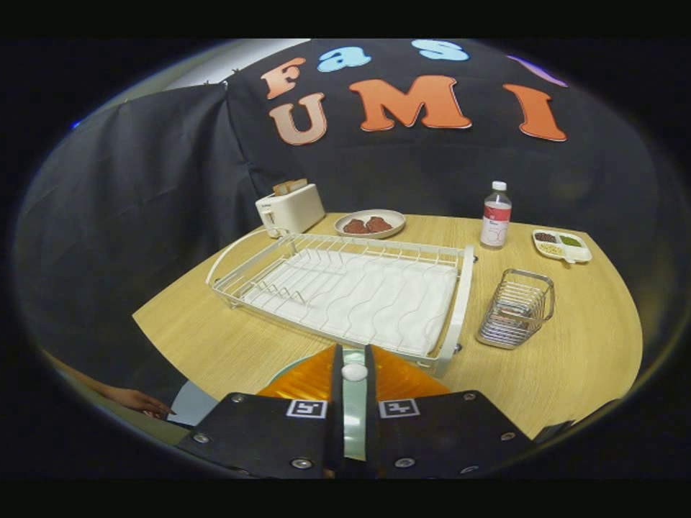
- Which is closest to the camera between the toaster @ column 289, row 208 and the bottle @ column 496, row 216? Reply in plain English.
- Going with the bottle.
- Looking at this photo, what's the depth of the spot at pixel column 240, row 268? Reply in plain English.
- 398 millimeters, roughly.
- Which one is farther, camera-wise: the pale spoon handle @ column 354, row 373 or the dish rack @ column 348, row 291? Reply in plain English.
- The dish rack, it's more distant.
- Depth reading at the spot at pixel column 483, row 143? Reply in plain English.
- It's roughly 401 millimeters from the lens.
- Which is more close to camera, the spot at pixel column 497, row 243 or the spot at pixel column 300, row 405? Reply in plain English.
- The spot at pixel column 300, row 405 is the nearer one.
